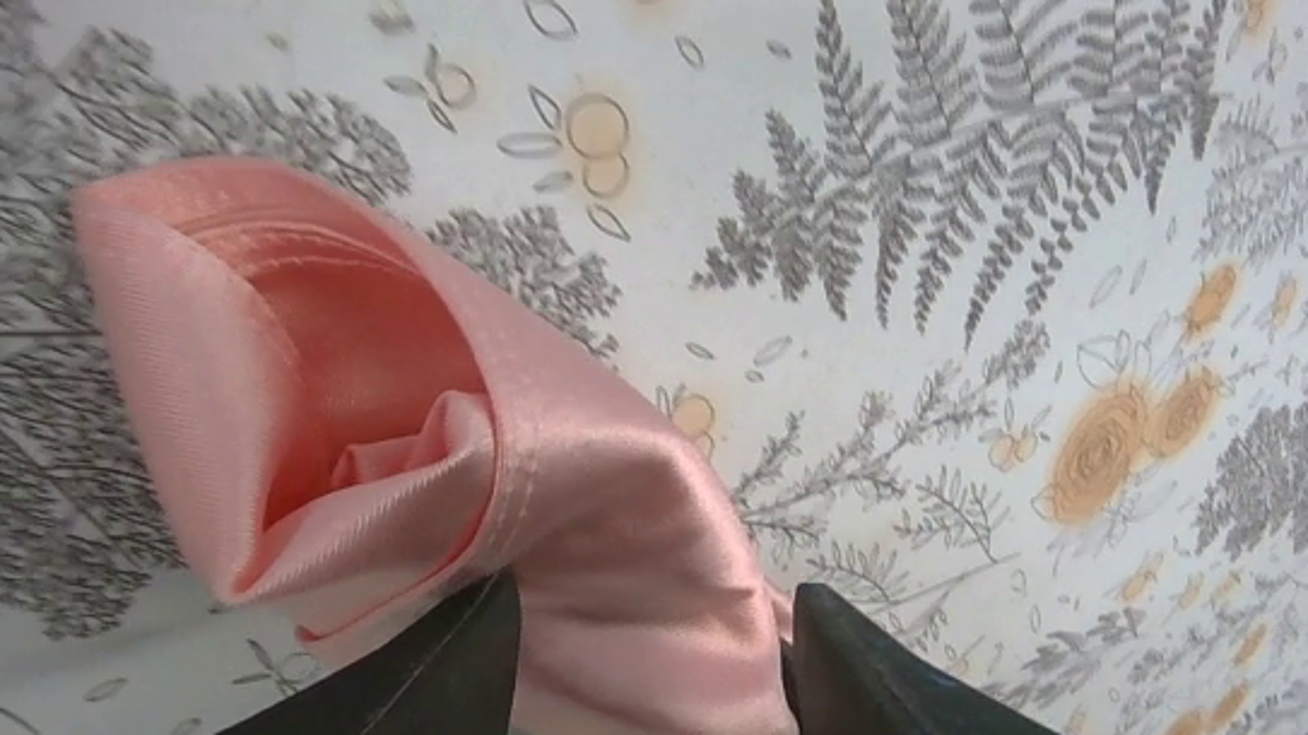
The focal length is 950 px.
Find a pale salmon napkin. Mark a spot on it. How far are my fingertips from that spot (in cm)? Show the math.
Where the fingertips would meet: at (651, 600), depth ≈ 14.9 cm
Pale salmon napkin: at (372, 434), depth ≈ 14.5 cm
Forward = object depth - fingertip depth = 14.5 - 14.9 = -0.4 cm
Right of the fingertips ≈ -4.3 cm
Down from the fingertips ≈ -2.6 cm
Total distance = √(forward² + right² + down²) = √((-0.4)² + (-4.3)² + (-2.6)²) = 5.0 cm
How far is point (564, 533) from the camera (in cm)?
14.2
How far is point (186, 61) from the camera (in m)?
0.118
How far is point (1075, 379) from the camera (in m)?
0.255
